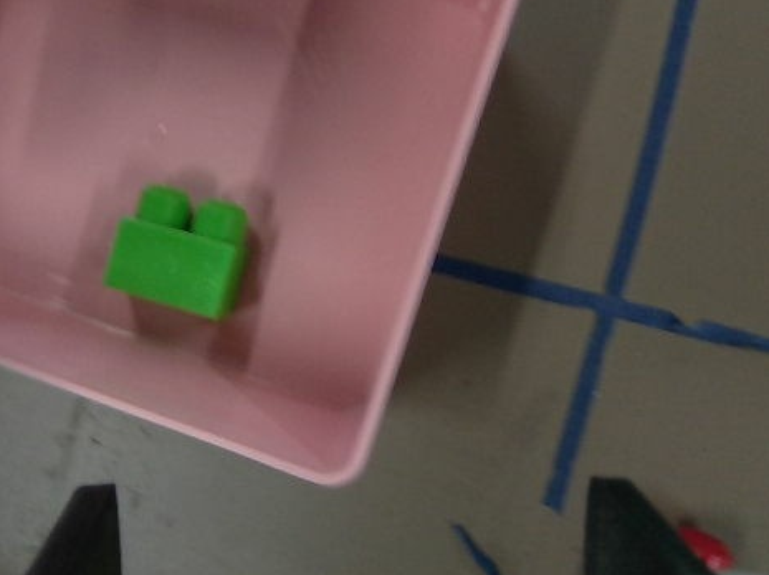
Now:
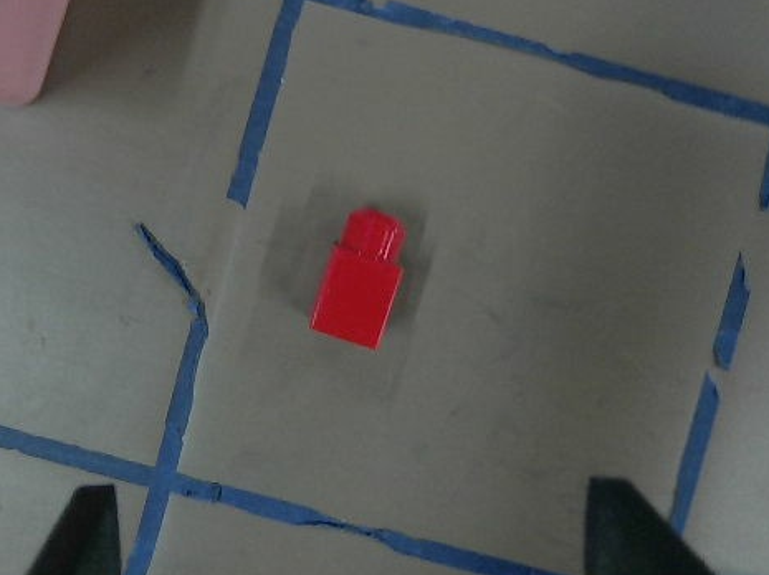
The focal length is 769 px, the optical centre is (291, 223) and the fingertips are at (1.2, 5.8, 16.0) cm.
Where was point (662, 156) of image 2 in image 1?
out of view
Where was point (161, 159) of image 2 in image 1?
[478, 464]
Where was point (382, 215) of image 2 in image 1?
[700, 530]
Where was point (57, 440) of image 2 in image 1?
out of view
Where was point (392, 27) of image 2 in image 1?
[707, 345]
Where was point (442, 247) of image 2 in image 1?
[764, 564]
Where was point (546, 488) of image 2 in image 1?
out of view
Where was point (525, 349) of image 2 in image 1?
out of view
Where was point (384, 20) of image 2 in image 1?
[698, 339]
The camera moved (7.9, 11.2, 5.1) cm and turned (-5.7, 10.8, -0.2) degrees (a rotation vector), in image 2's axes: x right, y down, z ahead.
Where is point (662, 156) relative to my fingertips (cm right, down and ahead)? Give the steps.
In image 1: out of view, so can't triangulate
Estimated depth ≈ 35.5 cm
Right of the camera = (x - centre x) · depth / focal length = (662 - 291) · 35.5 / 769 = 17.1 cm
Down from the camera = (y - centre y) · depth / focal length = (156 - 223) · 35.5 / 769 = -3.1 cm
From the fingertips = (right, down, depth) - fingertips = (17.1, -3.1, 35.5) - (1.2, 5.8, 16.0) = (15.9, -8.9, 19.5) cm
Between the fingers? no
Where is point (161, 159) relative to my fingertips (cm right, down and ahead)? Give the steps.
In image 1: (478, 464)
Lens distortion: small
Corrected for the turn = (478, 464) rotated by (5.7, -10.8, 0.2) degrees = (326, 377)
Disparity in y = 377 - 159 = 218 px
Pixels from centre = 377 - 223 = 154 px
Depth = (focal length · move down - pixels from centre · move ahead) / disparity = (769 · 11.2 - 154 · 5.1) / 218 = (8612.8 - 785.4) / 218 = 7827.4 / 218 = 35.9 cm
Right of the camera = (x - centre x) · depth / focal length = (161 - 291) · 35.9 / 769 = -6.1 cm
Down from the camera = (y - centre y) · depth / focal length = (159 - 223) · 35.9 / 769 = -3.0 cm
From the fingertips = (right, down, depth) - fingertips = (-6.1, -3.0, 35.9) - (1.2, 5.8, 16.0) = (-7.3, -8.8, 19.9) cm
Between the fingers? no
